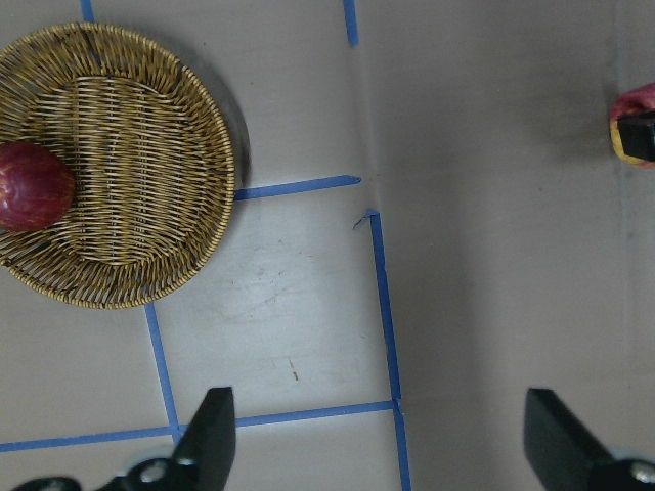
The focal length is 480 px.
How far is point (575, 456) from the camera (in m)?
0.107
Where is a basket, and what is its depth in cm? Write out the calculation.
Pixel: (92, 92)
Edges: (117, 28), (117, 307)
Apparent size = 307 - 28 = 279 px
Actual size ≈ 24.7 cm
Distance from the camera = focal length · actual size / apparent size = 480 · 24.7 / 279 = 42.5 cm
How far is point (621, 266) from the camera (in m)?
0.466
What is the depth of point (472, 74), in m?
0.437
